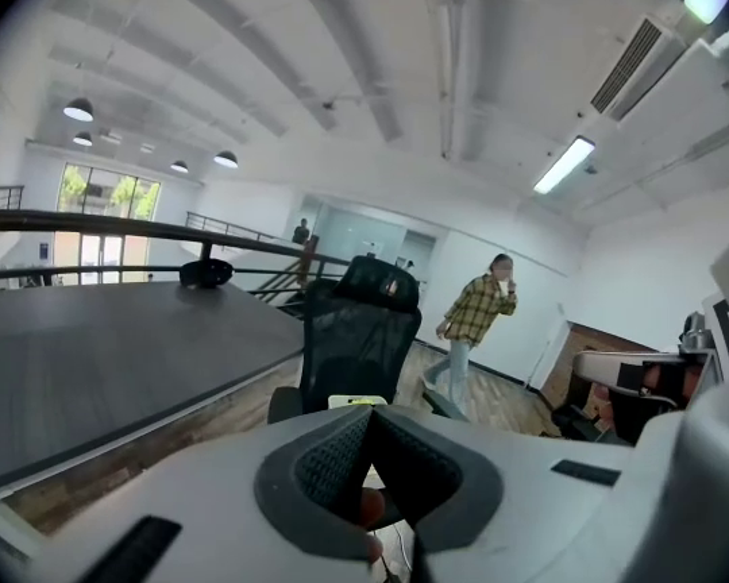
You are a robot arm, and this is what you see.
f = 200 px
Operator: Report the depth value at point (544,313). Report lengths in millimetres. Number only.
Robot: 2908
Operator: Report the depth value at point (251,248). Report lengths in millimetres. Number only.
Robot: 1373
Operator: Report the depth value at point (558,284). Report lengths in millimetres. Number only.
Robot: 2828
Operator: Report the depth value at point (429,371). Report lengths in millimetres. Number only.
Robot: 2203
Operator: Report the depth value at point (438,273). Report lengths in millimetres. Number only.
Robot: 3530
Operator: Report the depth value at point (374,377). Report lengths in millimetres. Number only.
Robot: 835
